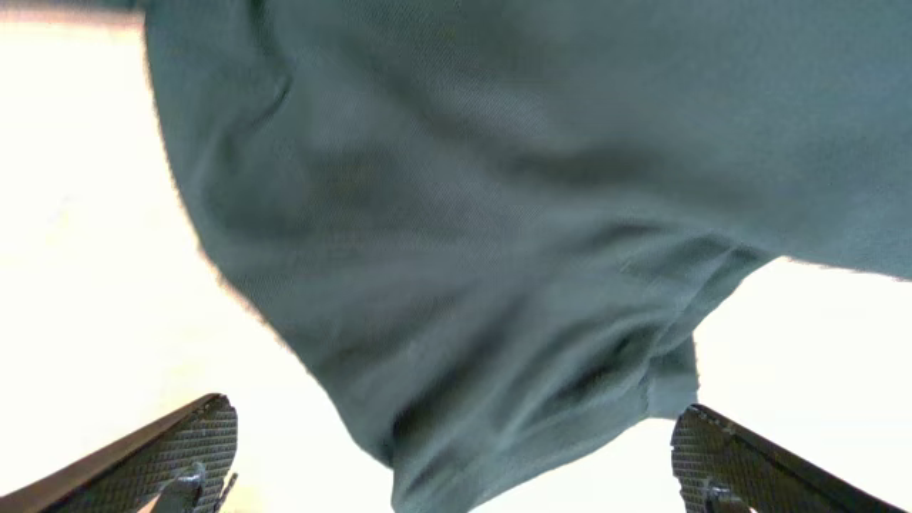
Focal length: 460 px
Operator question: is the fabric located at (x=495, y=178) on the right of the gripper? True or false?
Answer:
true
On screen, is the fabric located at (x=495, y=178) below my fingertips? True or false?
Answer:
False.
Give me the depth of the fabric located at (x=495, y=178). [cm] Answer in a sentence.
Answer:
The depth is 16.8 centimetres.
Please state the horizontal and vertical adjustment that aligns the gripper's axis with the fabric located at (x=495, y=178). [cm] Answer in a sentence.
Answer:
Move 1.4 centimetres to the right and 2.4 centimetres up.
